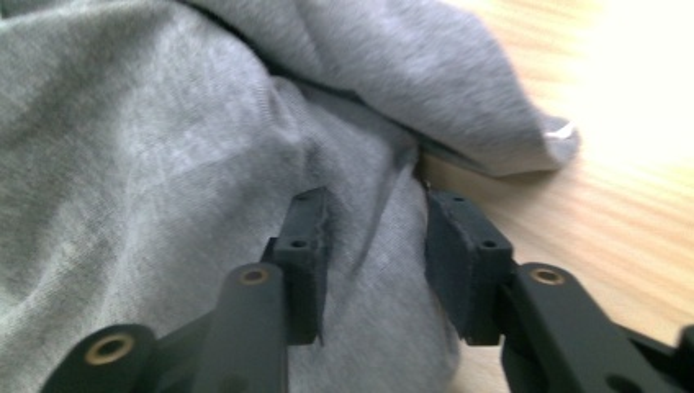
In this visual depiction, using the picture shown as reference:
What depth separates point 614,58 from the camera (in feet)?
0.54

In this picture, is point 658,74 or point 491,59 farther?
point 658,74

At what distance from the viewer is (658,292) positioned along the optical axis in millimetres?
113

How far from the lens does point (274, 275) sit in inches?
2.69

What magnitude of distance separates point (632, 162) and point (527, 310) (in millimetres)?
114

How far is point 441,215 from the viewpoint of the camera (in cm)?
8.9

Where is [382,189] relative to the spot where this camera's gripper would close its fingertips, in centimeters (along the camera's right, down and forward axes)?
(0.3, -0.9, 0.1)

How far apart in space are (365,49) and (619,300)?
113mm

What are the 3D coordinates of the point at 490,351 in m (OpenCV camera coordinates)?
(0.042, 0.046, 0.104)

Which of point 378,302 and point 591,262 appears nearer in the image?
point 378,302

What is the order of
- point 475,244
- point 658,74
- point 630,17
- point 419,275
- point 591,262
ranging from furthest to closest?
point 630,17
point 658,74
point 591,262
point 419,275
point 475,244

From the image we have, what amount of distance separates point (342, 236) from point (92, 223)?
0.07 metres

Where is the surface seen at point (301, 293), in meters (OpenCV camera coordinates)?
(-0.009, 0.020, 0.074)

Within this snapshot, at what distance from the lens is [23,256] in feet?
0.34

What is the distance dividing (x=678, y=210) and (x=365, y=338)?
12.4cm

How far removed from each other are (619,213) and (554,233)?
0.03 meters

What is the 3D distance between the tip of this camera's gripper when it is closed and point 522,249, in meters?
0.06

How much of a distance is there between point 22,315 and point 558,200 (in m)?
0.17

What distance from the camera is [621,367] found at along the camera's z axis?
0.159 ft

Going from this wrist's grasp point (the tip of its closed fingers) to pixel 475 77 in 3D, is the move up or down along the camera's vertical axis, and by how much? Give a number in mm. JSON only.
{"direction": "up", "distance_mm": 39}

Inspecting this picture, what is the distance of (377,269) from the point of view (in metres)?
0.09

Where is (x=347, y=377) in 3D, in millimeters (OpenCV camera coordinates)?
(0, 44, 86)

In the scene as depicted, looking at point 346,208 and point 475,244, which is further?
point 346,208

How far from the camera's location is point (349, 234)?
0.10 meters

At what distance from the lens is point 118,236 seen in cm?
9.9

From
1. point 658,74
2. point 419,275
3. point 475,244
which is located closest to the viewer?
point 475,244

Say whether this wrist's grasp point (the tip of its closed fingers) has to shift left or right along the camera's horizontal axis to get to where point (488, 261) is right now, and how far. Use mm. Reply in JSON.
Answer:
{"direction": "right", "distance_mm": 20}
